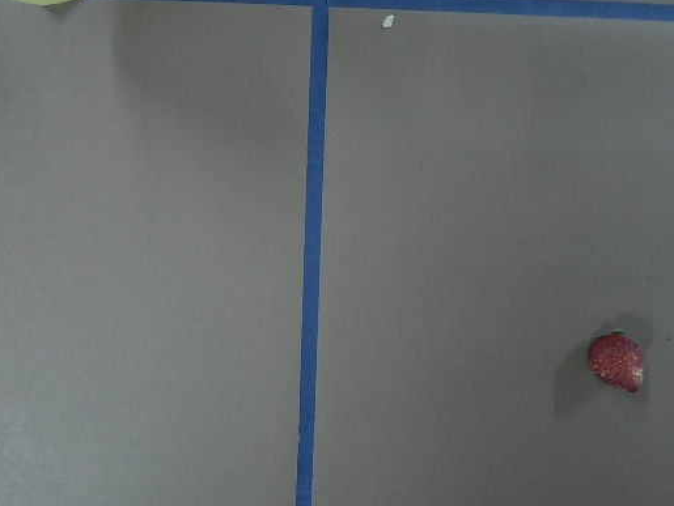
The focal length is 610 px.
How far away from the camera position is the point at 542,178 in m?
0.37

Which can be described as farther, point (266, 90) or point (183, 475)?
point (183, 475)

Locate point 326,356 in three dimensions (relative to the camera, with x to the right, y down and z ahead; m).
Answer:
(-0.007, 0.063, 0.373)

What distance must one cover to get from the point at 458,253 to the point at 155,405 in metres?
0.21

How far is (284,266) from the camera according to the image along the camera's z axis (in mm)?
364

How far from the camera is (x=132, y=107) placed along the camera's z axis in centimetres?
34.5

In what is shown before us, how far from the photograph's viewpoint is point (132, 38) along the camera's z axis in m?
0.34

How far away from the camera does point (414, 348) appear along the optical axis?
37.7 cm

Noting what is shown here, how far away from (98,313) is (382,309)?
0.561 ft

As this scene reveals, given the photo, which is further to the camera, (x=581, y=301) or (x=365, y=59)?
(x=581, y=301)

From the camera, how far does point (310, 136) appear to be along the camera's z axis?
0.35 meters

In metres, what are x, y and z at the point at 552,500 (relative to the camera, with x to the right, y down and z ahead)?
(0.138, 0.158, 0.396)

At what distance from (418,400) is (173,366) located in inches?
5.98

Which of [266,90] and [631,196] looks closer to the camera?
[266,90]

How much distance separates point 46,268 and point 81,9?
5.93 inches

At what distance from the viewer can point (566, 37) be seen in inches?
14.11

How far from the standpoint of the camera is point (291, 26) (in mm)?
346

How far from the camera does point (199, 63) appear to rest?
0.34m

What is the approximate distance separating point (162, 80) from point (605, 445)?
35.2 centimetres

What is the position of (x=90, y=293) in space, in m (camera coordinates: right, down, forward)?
(-0.147, 0.024, 0.357)

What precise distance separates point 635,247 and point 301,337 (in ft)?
0.69
